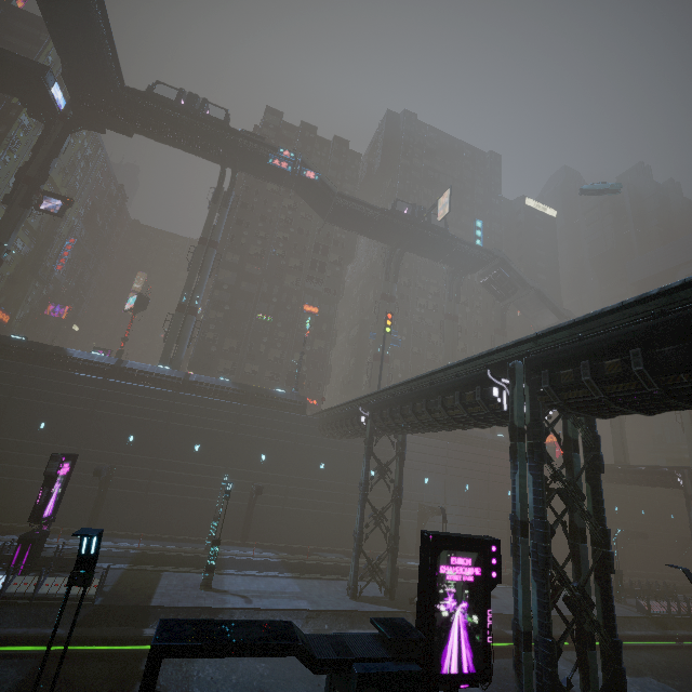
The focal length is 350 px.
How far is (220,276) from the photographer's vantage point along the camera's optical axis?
4719 centimetres

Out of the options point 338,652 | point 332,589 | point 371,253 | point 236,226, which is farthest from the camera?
point 371,253

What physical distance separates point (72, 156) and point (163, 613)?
74.9 metres

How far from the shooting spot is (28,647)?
1352 cm

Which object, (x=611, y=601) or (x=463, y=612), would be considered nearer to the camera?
(x=463, y=612)

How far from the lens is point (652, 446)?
197 ft

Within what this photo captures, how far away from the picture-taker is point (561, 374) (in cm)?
1070

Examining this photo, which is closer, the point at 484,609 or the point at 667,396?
the point at 667,396

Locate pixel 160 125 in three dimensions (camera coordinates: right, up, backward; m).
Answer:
(-21.00, 24.92, -39.19)

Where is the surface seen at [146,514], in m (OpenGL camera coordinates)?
(-16.95, -14.28, -29.39)

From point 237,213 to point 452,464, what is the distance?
1762 inches

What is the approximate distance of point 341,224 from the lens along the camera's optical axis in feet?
154

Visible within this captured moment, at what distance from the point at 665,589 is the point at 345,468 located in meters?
32.3

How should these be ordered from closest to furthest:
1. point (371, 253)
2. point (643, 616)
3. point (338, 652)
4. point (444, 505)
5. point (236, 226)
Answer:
point (338, 652), point (643, 616), point (444, 505), point (236, 226), point (371, 253)

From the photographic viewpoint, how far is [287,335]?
4981cm

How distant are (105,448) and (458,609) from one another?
31419 mm

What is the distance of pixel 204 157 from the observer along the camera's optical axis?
4316 centimetres

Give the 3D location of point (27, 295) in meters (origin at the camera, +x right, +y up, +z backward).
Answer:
(-54.07, 8.54, -58.75)

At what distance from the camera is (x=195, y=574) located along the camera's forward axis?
21266 millimetres

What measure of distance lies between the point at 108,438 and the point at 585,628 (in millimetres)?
33926

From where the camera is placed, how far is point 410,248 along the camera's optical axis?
49750mm

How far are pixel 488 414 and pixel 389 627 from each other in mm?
8519

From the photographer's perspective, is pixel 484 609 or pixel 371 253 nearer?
pixel 484 609
